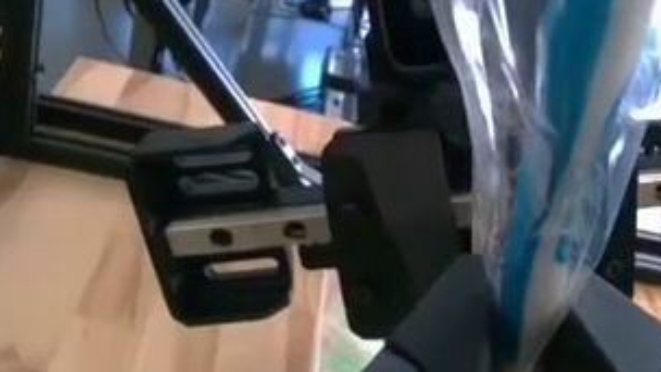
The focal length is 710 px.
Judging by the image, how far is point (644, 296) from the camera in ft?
2.110

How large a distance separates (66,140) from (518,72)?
1.853ft

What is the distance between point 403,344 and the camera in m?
0.076

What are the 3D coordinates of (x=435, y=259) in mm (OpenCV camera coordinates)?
(24, 17, 161)

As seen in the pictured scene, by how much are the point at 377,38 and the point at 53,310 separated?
14.06 inches

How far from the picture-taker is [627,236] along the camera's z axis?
0.172 metres

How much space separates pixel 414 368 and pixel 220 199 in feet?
0.459

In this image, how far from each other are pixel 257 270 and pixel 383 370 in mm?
150

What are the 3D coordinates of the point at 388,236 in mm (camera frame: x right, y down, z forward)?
(14, 12, 165)

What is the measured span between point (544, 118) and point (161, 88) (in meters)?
0.682

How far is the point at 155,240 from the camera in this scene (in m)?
0.202

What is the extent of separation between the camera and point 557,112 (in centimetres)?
8.3

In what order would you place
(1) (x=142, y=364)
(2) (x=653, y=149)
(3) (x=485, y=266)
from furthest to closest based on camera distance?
(1) (x=142, y=364)
(2) (x=653, y=149)
(3) (x=485, y=266)

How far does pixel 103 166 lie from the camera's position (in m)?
0.602

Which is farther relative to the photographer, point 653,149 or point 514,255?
point 653,149

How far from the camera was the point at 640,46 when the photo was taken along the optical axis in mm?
78

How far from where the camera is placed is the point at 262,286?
21.6 centimetres

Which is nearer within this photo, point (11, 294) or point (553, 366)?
point (553, 366)

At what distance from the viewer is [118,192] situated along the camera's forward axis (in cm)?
59.1

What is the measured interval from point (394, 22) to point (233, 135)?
0.052 m

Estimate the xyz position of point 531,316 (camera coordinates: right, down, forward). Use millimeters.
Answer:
(26, 17, 90)

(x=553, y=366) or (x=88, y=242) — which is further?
(x=88, y=242)

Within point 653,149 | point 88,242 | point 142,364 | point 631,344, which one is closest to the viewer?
point 631,344
